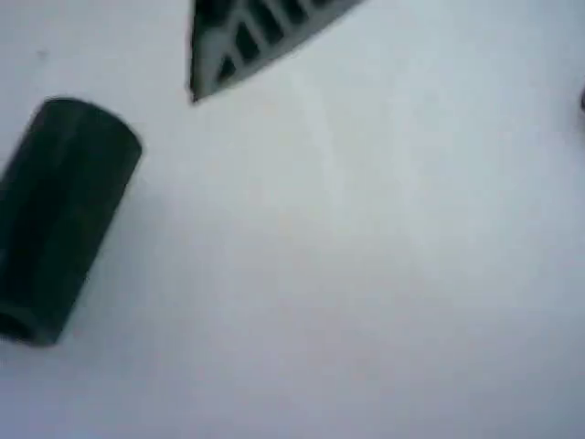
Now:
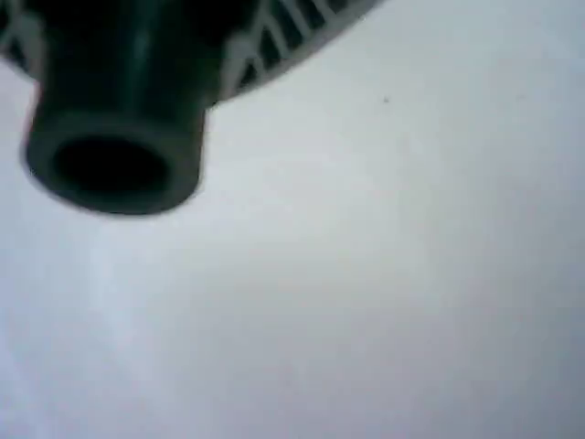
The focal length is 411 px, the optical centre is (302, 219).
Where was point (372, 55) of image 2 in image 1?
out of view
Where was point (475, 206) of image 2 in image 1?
out of view
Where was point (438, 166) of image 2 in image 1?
out of view
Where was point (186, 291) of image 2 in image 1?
[319, 272]
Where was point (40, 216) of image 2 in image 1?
[233, 137]
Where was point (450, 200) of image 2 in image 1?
out of view
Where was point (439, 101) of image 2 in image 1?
out of view
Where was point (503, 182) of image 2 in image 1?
out of view
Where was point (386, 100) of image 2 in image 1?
out of view
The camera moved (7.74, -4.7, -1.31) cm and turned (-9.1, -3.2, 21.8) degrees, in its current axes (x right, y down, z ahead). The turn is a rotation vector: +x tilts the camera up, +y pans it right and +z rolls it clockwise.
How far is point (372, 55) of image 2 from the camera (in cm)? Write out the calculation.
Same point in image 1: out of view, so can't triangulate
Estimated depth ≈ 15.3 cm
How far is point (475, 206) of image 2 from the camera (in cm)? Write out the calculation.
Same point in image 1: out of view, so can't triangulate
Estimated depth ≈ 18.7 cm
